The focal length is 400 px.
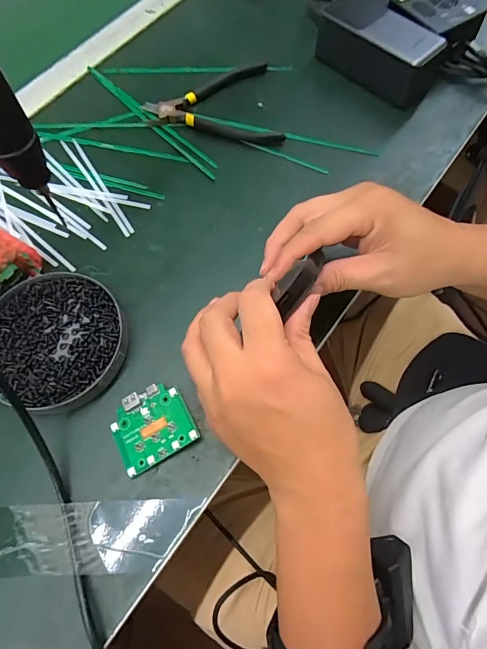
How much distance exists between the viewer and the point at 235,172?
40.5 cm

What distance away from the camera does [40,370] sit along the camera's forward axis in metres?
0.310

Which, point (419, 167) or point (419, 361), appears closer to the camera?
point (419, 167)

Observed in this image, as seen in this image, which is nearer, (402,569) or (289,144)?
(402,569)

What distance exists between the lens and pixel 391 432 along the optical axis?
0.438 metres

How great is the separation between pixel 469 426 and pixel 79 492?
301mm

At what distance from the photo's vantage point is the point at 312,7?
1.533 feet

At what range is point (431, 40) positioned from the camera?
40.0 centimetres

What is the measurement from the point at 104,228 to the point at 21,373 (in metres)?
0.152

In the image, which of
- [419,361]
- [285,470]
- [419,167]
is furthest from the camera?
[419,361]

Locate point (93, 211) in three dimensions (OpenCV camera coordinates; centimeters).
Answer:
(-14.4, -10.8, 38.7)

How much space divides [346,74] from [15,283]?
0.409m

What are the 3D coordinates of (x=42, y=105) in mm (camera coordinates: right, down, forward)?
(-224, -245, 449)

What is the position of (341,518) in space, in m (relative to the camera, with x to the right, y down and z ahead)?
(0.056, 0.112, 0.232)

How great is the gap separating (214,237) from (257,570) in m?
0.326

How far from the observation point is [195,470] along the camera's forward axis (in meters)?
0.295

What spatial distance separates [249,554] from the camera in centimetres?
40.8

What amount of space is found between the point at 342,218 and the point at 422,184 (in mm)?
179

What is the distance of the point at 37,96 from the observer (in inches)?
17.91

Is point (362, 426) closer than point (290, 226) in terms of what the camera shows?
No

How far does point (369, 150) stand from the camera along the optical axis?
1.361 feet

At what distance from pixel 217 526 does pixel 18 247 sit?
330mm

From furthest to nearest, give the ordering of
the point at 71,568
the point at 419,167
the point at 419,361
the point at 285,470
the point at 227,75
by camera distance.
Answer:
the point at 419,361
the point at 227,75
the point at 419,167
the point at 71,568
the point at 285,470
